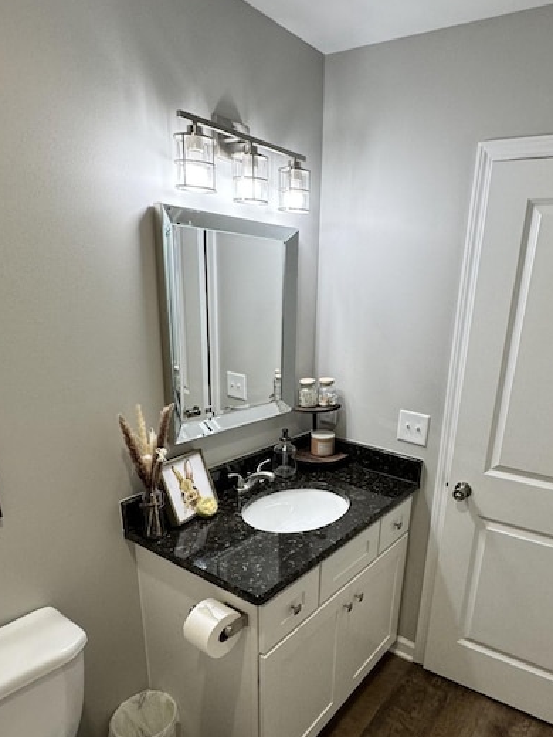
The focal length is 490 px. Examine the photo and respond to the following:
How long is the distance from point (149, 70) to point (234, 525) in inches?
50.4

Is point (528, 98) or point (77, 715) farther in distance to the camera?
point (528, 98)

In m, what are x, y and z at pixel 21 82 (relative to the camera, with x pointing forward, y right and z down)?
(1.28, -0.53, -0.59)

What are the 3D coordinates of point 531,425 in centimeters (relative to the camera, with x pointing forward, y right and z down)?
(155, 86, 20)

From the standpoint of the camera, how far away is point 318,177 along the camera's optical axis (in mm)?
2028

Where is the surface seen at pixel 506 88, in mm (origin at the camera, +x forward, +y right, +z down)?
(1573, 710, -830)

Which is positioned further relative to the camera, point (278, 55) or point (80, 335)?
point (278, 55)

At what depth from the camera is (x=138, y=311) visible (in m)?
1.51

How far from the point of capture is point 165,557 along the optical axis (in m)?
1.41

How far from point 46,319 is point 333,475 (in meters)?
1.14

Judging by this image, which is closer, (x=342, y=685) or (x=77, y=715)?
(x=77, y=715)

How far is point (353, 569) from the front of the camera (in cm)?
155

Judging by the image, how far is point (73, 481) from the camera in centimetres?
140

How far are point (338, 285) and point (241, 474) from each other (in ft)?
2.73

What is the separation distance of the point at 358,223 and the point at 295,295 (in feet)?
1.16

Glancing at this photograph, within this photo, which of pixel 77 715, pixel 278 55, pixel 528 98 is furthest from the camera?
pixel 278 55

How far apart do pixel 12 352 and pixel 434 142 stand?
4.67 feet

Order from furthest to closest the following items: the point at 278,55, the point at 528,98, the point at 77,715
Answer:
the point at 278,55
the point at 528,98
the point at 77,715

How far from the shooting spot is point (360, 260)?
1940 mm

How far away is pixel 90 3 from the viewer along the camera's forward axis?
1375 mm

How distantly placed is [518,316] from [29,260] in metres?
1.38

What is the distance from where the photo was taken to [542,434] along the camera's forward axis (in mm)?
1525

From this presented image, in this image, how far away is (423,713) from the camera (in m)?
1.67
